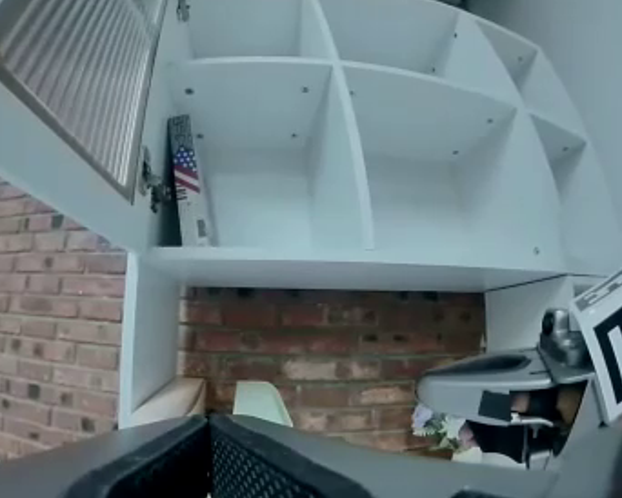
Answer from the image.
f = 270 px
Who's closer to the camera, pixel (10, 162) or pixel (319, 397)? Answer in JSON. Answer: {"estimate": "pixel (10, 162)"}
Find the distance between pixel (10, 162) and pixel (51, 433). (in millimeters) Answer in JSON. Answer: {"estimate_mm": 735}
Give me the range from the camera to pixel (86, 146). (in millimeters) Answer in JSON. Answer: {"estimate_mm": 163}
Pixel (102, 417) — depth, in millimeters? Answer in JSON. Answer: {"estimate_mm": 431}
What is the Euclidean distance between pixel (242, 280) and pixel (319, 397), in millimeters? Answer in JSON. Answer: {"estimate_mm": 321}
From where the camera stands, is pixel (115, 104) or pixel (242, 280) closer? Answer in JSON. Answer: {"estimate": "pixel (115, 104)"}
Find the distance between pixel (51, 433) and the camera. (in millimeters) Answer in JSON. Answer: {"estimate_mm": 374}
